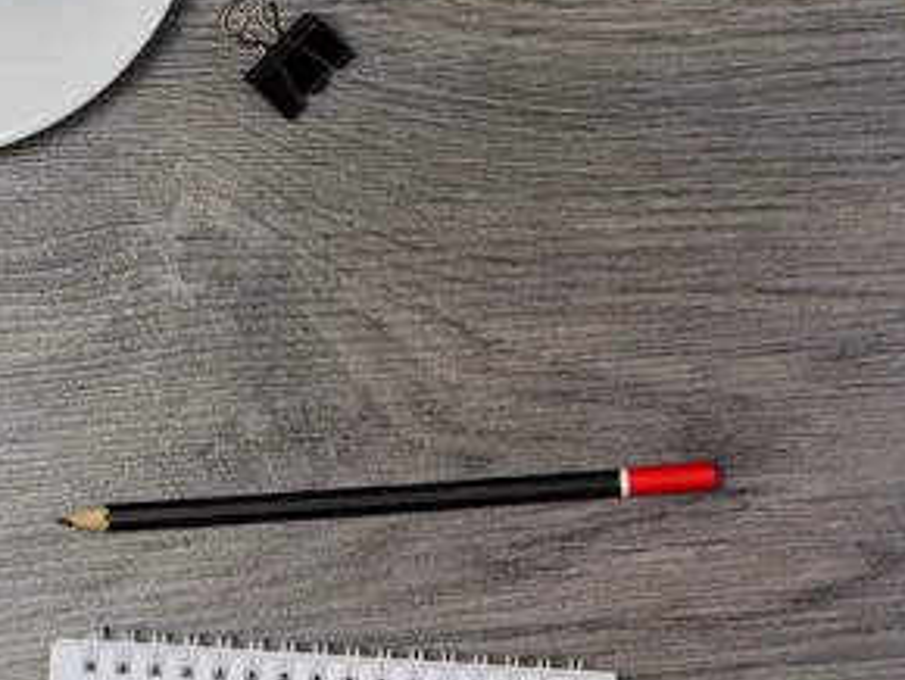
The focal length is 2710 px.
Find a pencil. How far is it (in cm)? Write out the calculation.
Position in the image: (397, 500)
Opposite edges: (60, 519), (716, 475)
Apparent size = sqrt((716 - 60)**2 + (519 - 475)**2) = 657 px
Physical size ~ 17.0 cm
Depth = focal length * physical size / apparent size = 2710 * 17.0 / 657 = 70.1 cm
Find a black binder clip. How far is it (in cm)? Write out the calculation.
Position in the image: (285, 51)
Opposite edges: (232, 1), (322, 88)
Apparent size = sqrt((322 - 232)**2 + (88 - 1)**2) = 125 px
Physical size ~ 3.2 cm
Depth = focal length * physical size / apparent size = 2710 * 3.2 / 125 = 69.4 cm
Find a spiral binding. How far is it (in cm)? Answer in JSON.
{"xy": [335, 669], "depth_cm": 70.2}
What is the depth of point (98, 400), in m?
0.707
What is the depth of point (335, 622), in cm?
70.7
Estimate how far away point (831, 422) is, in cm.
70.8
